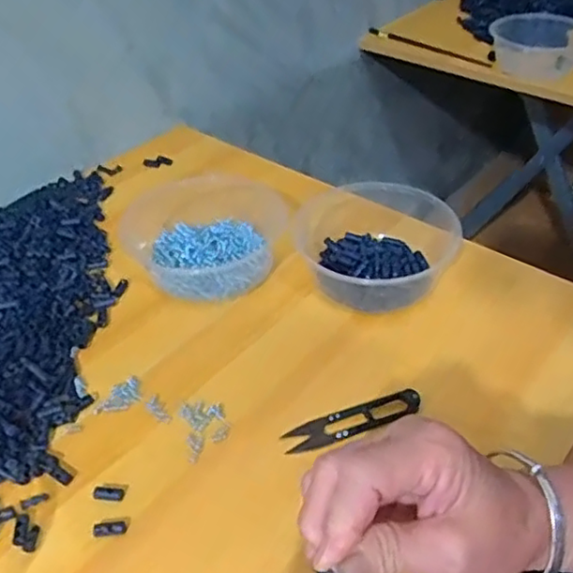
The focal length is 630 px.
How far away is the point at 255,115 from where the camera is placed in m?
0.875

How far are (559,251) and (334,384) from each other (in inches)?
44.25

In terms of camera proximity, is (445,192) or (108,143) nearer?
(108,143)

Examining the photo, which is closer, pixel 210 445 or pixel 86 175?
pixel 210 445

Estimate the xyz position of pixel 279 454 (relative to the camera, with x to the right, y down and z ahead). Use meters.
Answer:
(-0.003, 0.115, 0.433)

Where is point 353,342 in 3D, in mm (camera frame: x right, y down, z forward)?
(54, 45, 501)

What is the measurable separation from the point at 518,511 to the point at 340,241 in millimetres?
354

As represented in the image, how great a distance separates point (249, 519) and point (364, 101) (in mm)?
781

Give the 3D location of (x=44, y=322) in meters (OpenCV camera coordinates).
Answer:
(-0.191, 0.029, 0.526)

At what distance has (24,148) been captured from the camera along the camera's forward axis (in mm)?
667

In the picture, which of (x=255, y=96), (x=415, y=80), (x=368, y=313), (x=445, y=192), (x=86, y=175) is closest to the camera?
(x=368, y=313)

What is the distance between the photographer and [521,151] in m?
1.239

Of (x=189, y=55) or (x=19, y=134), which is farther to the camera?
(x=189, y=55)

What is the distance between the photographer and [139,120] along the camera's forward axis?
0.755 m

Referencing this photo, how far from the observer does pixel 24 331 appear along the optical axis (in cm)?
51.6

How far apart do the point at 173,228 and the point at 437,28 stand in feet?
1.743

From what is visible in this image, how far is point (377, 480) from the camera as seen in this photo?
240 millimetres

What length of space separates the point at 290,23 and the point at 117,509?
651 millimetres

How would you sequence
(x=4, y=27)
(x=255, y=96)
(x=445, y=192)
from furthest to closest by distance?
(x=445, y=192) > (x=255, y=96) > (x=4, y=27)

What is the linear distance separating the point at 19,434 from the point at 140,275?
6.80 inches

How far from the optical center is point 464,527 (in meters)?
0.239

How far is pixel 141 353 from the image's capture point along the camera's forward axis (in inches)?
20.22

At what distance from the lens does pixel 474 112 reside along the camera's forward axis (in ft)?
3.877
